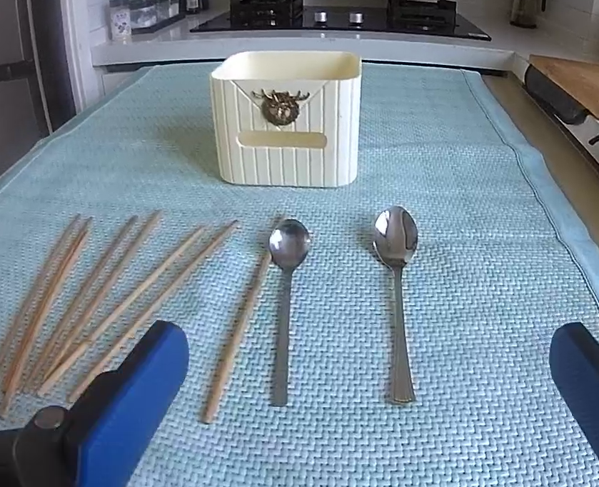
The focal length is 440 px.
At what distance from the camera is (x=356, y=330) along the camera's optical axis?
0.323 meters

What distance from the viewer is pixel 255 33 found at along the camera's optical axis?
930 mm

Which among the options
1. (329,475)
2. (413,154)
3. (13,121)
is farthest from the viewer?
(13,121)

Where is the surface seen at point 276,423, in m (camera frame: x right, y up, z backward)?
(-0.017, -0.114, -0.262)

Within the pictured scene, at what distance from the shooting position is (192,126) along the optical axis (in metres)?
0.642

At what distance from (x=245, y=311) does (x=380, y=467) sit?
0.515ft

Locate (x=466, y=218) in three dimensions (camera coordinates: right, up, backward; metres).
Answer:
(0.172, 0.024, -0.430)

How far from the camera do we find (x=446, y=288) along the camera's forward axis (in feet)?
1.150

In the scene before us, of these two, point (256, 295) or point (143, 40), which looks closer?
point (256, 295)

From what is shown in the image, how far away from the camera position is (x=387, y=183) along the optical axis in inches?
19.25

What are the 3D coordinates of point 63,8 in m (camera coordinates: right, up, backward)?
(-0.589, 0.526, -0.829)

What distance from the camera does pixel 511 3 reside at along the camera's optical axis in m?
1.199

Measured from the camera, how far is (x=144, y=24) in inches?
40.67

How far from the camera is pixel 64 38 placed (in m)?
0.874

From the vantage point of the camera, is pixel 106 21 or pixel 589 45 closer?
pixel 589 45

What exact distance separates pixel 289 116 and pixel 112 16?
2.729ft

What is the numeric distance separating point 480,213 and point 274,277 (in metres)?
0.226

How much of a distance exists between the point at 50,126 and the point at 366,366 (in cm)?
110.8

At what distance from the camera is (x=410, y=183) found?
19.27 inches

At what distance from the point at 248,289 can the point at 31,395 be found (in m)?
0.201

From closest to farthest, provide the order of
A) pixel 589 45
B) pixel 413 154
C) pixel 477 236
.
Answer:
pixel 477 236, pixel 413 154, pixel 589 45

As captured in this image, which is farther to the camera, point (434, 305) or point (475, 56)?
point (475, 56)

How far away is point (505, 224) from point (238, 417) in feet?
1.047
